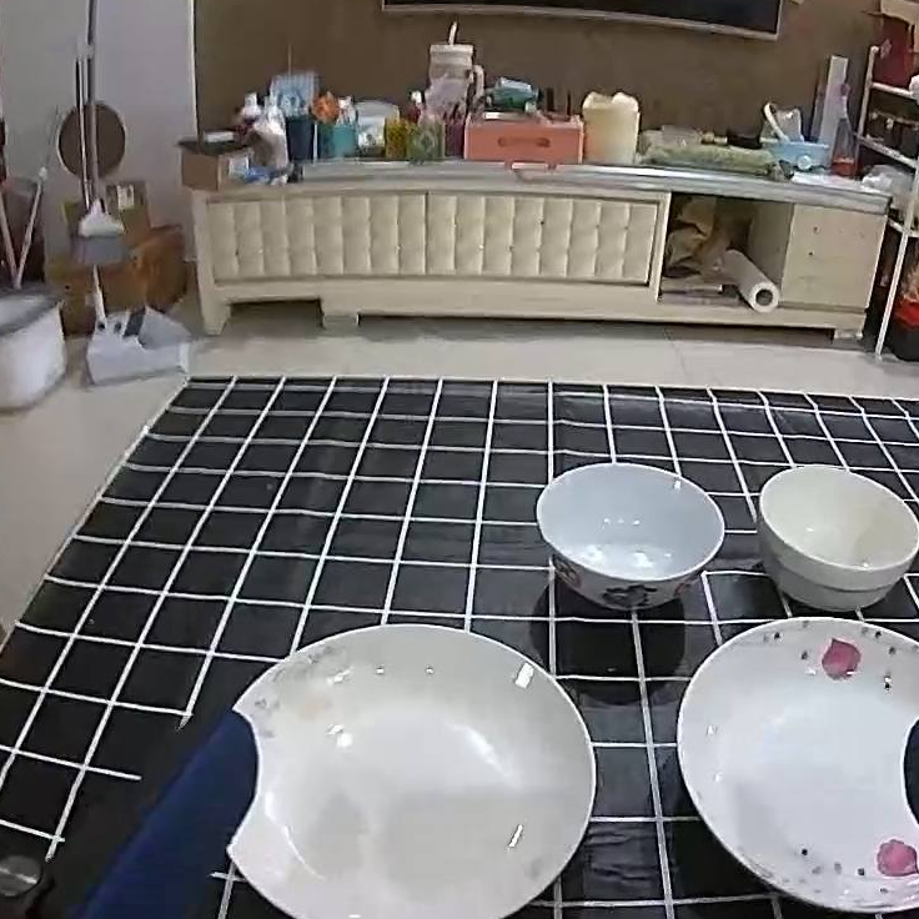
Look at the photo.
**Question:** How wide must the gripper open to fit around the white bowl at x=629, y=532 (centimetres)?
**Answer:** ~10.8 centimetres

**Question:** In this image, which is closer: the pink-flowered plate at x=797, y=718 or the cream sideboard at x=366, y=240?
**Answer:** the pink-flowered plate

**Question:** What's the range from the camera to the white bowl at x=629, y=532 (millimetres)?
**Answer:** ~493 millimetres

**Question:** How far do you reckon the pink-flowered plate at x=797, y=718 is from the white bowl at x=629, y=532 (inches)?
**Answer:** ~6.4 inches

